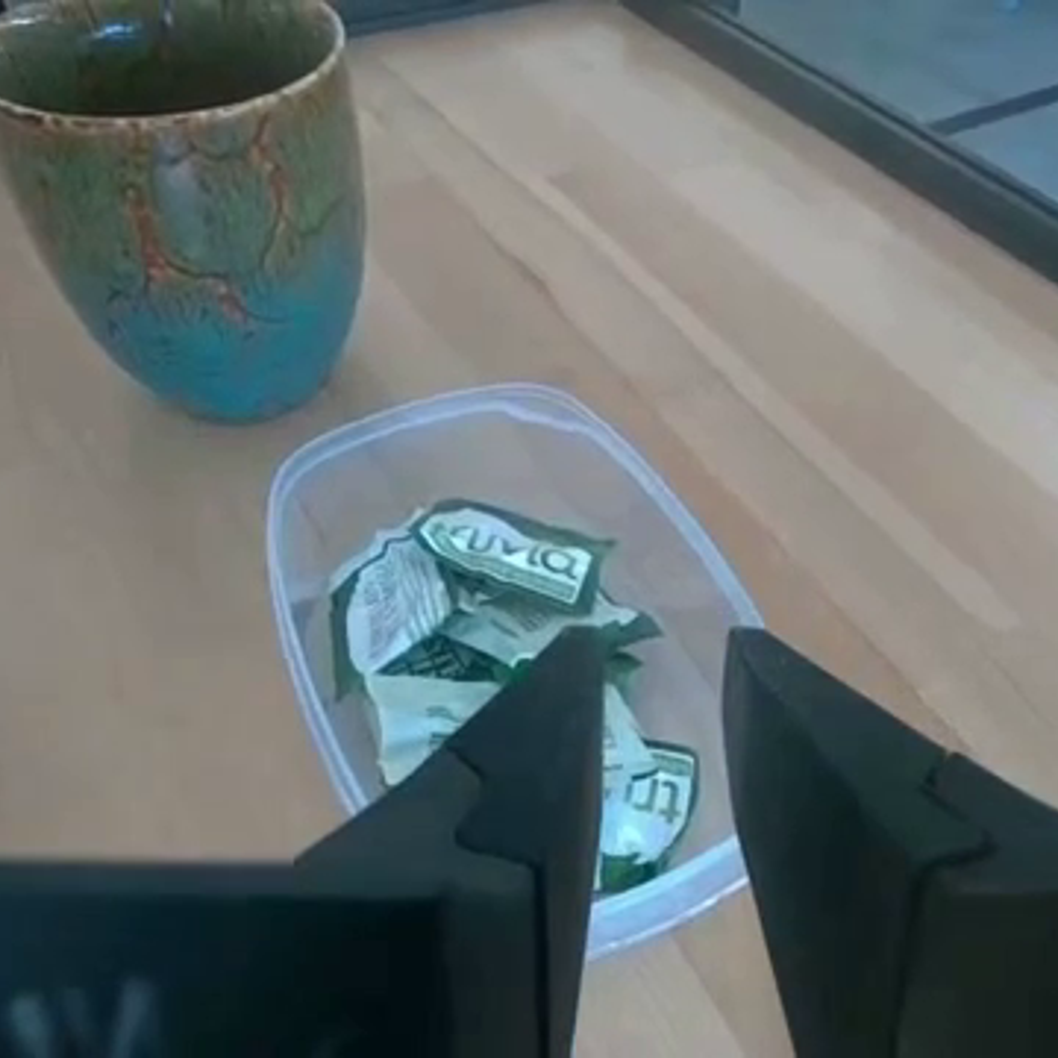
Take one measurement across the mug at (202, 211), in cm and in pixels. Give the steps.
Real size ≈ 9.0 cm
Endpoints: (22, 211), (362, 211)
Size in the image = 362 − 22 = 340 px
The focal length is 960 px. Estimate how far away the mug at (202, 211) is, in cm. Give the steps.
Depth = focal length × real size / size in the image = 960 × 9.0 / 340 = 25.4 cm
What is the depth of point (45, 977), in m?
0.033
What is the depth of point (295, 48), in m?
0.281
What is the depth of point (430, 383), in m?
0.338
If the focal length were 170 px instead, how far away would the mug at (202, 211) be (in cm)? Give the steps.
Depth = focal length × real size / size in the image = 170 × 9.0 / 340 = 4.5 cm
